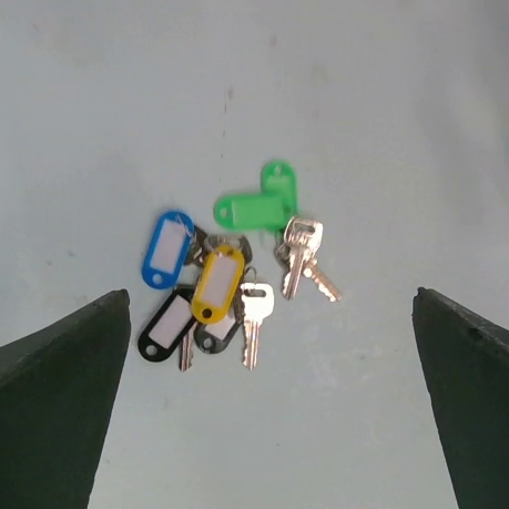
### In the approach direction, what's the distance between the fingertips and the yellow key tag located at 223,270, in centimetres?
9.3

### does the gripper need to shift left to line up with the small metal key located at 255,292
Yes

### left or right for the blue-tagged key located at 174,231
left

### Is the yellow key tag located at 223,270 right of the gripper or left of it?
left

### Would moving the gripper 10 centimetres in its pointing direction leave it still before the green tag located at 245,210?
Yes

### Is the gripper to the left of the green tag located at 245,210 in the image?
No

